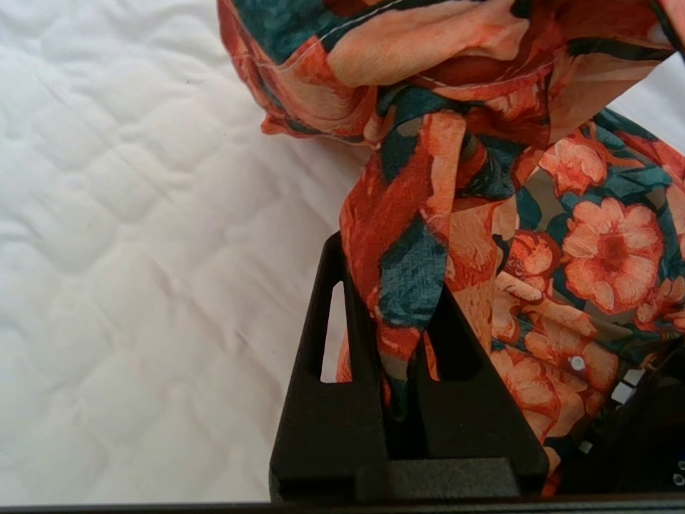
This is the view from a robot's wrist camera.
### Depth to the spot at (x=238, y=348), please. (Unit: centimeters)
37.4 cm.

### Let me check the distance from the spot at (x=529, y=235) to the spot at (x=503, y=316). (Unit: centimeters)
7.7 cm.

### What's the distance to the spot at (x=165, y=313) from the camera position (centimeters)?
37.4 cm.

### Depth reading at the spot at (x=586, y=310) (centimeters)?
40.5 cm.

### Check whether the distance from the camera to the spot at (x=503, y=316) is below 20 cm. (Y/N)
N.

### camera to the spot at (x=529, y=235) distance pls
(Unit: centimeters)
40.9 cm.

